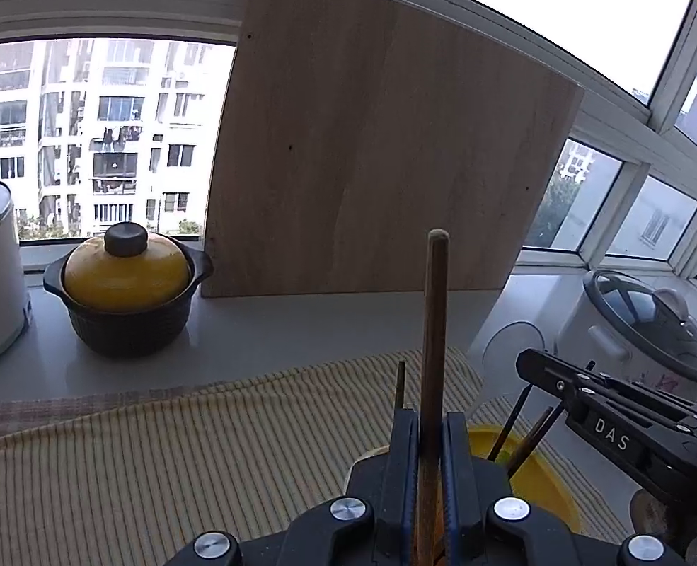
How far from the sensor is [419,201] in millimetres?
623

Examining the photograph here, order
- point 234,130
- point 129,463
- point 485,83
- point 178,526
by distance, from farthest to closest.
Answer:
point 485,83
point 234,130
point 129,463
point 178,526

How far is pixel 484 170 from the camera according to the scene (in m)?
0.637

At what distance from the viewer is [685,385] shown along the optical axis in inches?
16.97

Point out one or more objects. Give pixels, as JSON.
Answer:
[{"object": "wooden stick", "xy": [434, 320]}]

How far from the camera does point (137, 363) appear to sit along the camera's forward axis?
17.13 inches

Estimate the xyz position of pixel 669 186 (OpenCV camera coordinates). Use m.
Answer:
(0.983, -0.329, 1.076)

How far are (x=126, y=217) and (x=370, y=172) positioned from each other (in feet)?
1.152

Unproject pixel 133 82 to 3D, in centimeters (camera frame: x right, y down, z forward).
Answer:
(-28.2, -25.3, 46.5)

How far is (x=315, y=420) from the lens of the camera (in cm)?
43.0

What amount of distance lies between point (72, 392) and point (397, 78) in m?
0.511

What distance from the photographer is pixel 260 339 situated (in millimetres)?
522

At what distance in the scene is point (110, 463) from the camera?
321 millimetres

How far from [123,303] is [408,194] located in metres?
0.402

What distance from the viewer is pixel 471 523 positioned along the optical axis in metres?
0.070

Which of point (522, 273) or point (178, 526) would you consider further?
point (522, 273)

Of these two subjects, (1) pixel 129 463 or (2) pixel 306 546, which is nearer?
(2) pixel 306 546

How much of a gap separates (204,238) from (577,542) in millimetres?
519
